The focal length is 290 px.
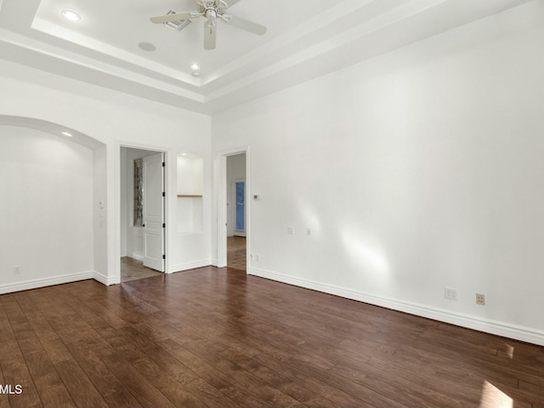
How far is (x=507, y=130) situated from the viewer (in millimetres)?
3014

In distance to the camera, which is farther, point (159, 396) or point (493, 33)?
point (493, 33)

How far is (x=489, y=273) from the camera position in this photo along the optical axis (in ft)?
10.2

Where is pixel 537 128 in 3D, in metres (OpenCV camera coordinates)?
(2.52, -0.72, 2.88)

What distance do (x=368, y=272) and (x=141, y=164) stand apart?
5.25 meters

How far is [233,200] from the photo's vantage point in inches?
459

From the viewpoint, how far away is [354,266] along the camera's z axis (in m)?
4.08

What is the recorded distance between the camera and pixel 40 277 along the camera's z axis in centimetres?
457

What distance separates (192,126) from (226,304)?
3.68 metres

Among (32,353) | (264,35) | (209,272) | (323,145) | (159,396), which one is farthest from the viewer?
(209,272)

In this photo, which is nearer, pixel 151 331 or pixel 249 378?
pixel 249 378

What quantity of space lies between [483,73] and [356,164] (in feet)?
5.32

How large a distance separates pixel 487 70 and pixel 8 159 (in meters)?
6.38

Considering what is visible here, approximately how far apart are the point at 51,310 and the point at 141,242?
10.2ft

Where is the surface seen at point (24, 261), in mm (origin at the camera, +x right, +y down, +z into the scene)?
(-3896, 902, 4401)

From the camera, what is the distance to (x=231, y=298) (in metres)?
4.13

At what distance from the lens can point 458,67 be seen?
3.27 meters

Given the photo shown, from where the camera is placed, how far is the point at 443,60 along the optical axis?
3.37 m

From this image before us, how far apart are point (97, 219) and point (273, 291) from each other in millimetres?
3307

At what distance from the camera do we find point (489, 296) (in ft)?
10.2

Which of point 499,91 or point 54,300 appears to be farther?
point 54,300

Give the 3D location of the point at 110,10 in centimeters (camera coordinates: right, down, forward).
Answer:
(-176, -211, 308)

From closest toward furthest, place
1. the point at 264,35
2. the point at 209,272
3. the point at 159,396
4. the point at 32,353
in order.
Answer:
the point at 159,396 < the point at 32,353 < the point at 264,35 < the point at 209,272
